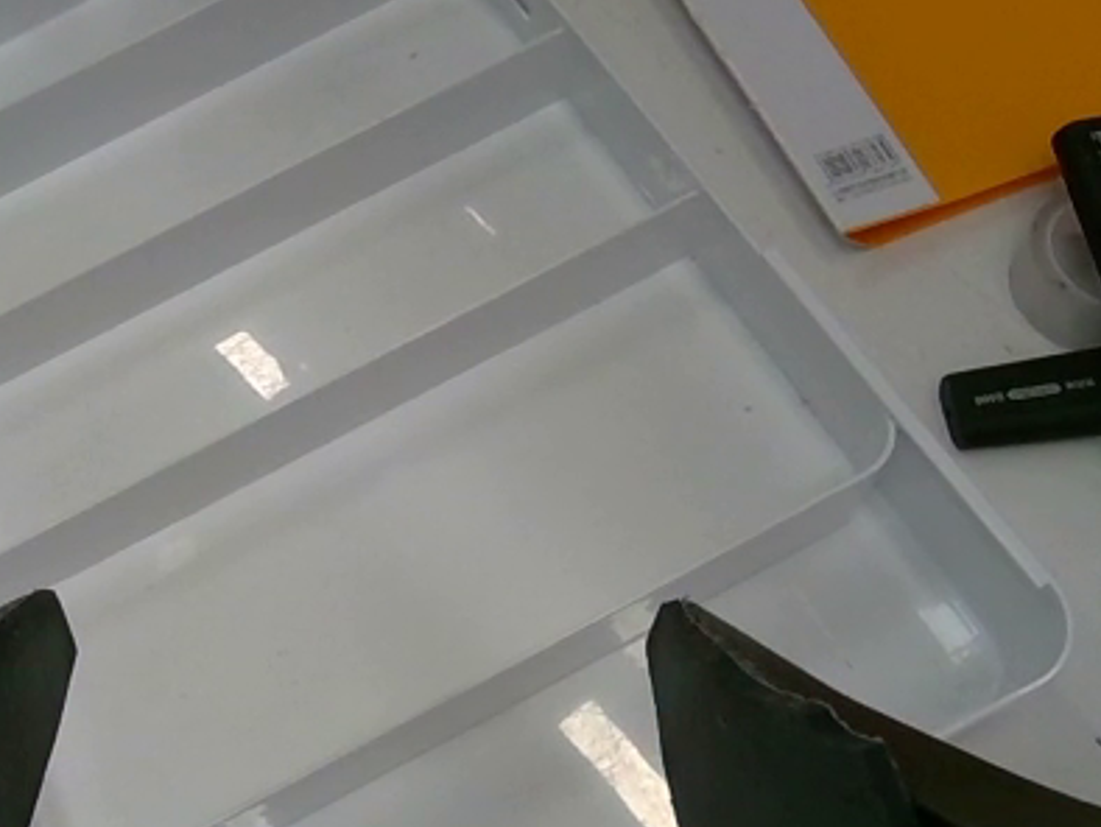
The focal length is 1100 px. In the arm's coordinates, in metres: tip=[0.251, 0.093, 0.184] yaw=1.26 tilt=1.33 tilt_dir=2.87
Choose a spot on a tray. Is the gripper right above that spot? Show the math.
Tray: pixel (350, 185)
Going straight down, the gripper lands at: (463, 822)
Offset right in the image ≈ -0.034 m
Offset up in the image ≈ 0.212 m
Image right, in the arm's axes = (cos(yaw), sin(yaw)) = (cos(1.26), sin(1.26)) = (0.306, 0.952)
Image up, in the arm's axes = (-sin(yaw), cos(yaw)) = (-0.952, 0.306)
Move = offset right × image right + offset up × image up = -0.034 × (0.306, 0.952) + 0.212 × (-0.952, 0.306) = (-0.212, 0.033) m
New position = tip + move = (0.251, 0.093) + (-0.212, 0.033) = (0.039, 0.126) m
Distance to move = √((-0.212)² + 0.033²) = 0.215 m
Lined up (within 0.02 m)? 0.215 ≥ 0.02, so no
